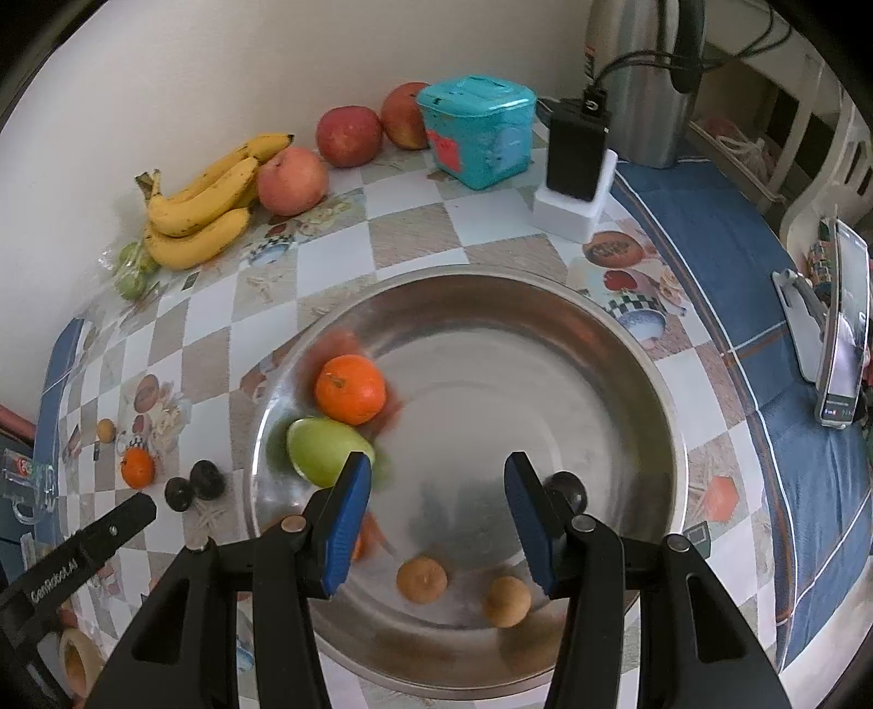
In a horizontally flipped copy of this photo, is the small dark fruit @ column 207, row 481 to the right or left of the orange round citrus @ column 350, row 385?
right
If the wrist turned the camera away from the small dark fruit @ column 207, row 481, would it be turning right or left?
right
